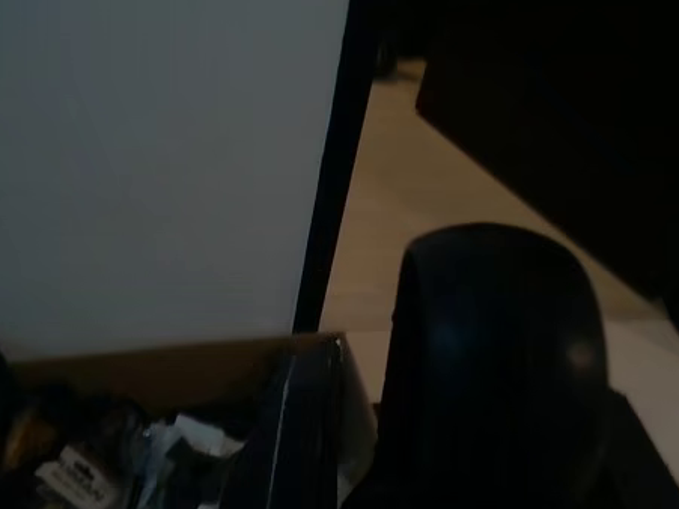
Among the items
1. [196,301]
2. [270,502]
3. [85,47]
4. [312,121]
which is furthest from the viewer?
[196,301]

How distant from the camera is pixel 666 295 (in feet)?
3.48

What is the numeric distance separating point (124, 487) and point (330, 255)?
0.972 feet

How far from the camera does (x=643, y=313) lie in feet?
3.50

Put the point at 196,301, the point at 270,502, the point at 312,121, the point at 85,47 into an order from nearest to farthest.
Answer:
the point at 270,502
the point at 85,47
the point at 312,121
the point at 196,301

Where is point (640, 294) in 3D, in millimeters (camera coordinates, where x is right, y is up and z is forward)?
(543, -72, 1093)

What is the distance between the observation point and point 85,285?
0.58 metres

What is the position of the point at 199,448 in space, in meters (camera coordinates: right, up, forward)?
(-0.141, -0.192, 0.609)

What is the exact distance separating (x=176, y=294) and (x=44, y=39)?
273 mm

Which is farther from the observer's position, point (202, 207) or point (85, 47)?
point (202, 207)

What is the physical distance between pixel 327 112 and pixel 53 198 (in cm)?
24.1

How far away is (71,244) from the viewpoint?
546 mm

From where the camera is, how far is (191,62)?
455 mm

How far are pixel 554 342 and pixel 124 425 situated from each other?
23.98 inches

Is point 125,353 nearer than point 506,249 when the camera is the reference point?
No

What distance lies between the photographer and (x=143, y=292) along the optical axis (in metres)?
0.60

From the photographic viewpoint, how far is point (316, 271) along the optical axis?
2.083 ft

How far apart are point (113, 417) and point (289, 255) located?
0.23m

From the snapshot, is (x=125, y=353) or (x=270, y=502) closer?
(x=270, y=502)

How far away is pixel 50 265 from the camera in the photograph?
55.8 cm

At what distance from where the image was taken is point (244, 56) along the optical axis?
462mm

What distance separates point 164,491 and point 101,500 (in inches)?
2.20

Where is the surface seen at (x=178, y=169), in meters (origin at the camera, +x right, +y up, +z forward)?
(-0.139, 0.073, 0.517)
